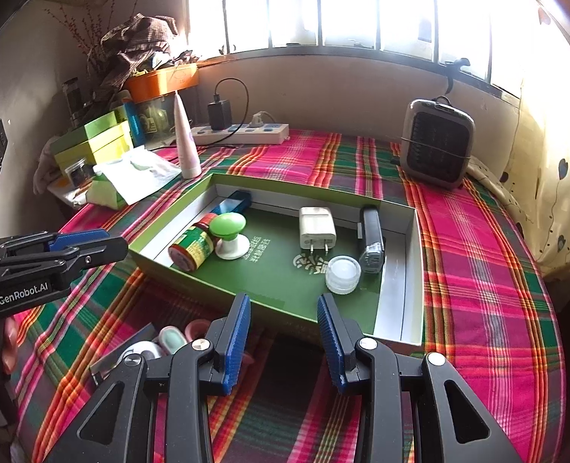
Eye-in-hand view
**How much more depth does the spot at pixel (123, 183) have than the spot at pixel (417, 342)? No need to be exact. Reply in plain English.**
The spot at pixel (123, 183) is more remote from the camera than the spot at pixel (417, 342) by 0.17 m.

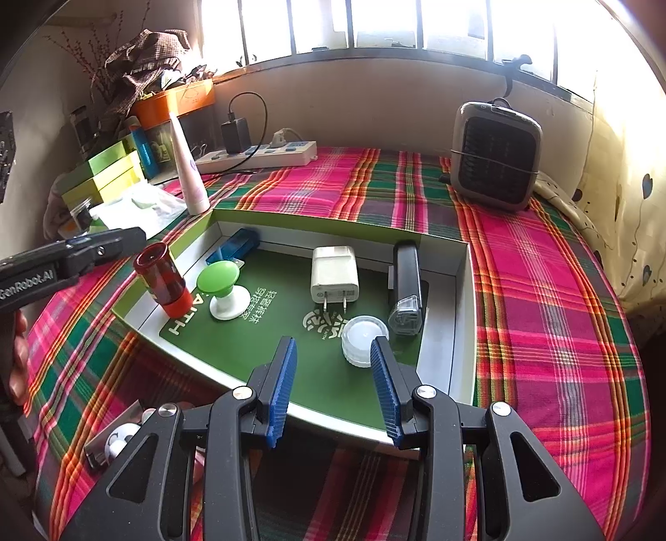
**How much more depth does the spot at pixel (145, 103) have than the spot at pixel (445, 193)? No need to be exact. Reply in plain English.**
The spot at pixel (145, 103) is more remote from the camera than the spot at pixel (445, 193) by 0.07 m.

